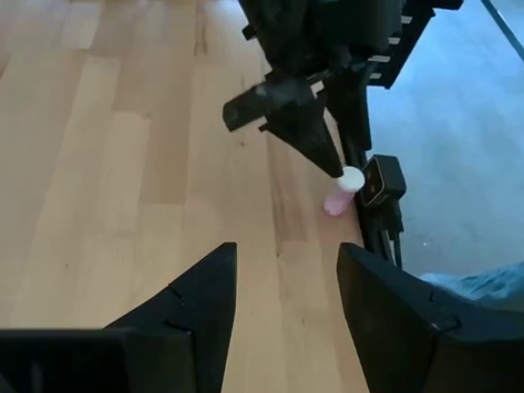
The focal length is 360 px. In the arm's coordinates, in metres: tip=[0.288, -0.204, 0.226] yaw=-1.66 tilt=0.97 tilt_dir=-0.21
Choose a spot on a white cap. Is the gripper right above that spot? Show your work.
White cap: at (352, 182)
Going straight down, the gripper lands at: (220, 383)
Offset right in the image ≈ 0.112 m
Offset up in the image ≈ 0.167 m
Image right, in the arm's axes = (cos(yaw), sin(yaw)) = (cos(-1.66), sin(-1.66)) = (-0.089, -0.996)
Image up, in the arm's axes = (-sin(yaw), cos(yaw)) = (0.996, -0.089)
Move = offset right * image right + offset up * image up = 0.112 * (-0.089, -0.996) + 0.167 * (0.996, -0.089) = (0.156, -0.126) m
Goal = tip + move = (0.288, -0.204) + (0.156, -0.126) = (0.444, -0.330) m
Distance to move = sqrt(0.156^2 + (-0.126)^2) = 0.201 m
Lined up (within 0.02 m)? 0.201 >= 0.02, so no
